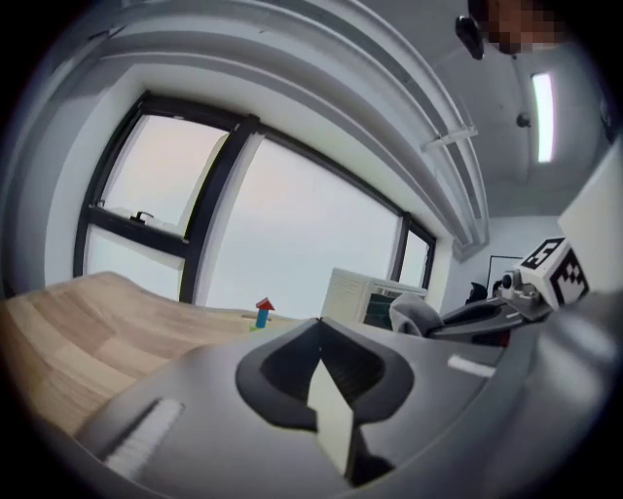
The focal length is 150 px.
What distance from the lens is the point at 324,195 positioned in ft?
3.44

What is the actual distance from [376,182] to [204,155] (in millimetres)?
1268

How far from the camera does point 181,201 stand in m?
0.65

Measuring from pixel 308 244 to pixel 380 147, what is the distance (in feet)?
2.81

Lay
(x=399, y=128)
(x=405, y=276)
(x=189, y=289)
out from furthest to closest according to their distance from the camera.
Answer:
(x=405, y=276) → (x=399, y=128) → (x=189, y=289)

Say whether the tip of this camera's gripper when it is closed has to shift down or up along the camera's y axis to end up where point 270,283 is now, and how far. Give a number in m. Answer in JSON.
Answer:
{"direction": "down", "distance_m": 0.169}

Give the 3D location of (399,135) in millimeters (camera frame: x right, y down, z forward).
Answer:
(610, -806, 813)

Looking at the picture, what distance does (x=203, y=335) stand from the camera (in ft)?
1.01

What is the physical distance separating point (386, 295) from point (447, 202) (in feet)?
5.48

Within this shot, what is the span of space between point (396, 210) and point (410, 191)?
0.33 meters

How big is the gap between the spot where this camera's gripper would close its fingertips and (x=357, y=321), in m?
0.40

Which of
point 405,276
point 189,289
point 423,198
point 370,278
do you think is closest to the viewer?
point 370,278

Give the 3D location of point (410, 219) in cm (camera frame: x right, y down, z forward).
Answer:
(106.2, -31.6, 144.6)

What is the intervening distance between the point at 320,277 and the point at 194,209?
0.90m

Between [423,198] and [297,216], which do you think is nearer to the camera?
[297,216]

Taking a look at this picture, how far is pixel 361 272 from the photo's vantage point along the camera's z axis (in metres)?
1.23

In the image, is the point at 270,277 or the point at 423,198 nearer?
the point at 270,277

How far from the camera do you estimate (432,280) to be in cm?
173.2

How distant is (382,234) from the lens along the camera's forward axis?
1339 mm

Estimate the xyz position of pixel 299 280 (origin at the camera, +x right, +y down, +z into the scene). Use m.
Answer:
(-0.103, 0.218, 0.980)

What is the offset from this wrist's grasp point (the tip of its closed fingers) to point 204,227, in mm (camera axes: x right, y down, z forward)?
(-570, -159, 537)

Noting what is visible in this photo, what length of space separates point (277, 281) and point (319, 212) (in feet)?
1.81

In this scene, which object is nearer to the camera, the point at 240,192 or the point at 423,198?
the point at 240,192

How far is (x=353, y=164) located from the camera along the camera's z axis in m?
0.99

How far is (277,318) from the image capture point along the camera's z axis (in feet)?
1.91

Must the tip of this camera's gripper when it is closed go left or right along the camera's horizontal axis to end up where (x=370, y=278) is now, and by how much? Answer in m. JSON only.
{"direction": "right", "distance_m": 0.173}

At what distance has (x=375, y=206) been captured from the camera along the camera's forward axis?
4.224 feet
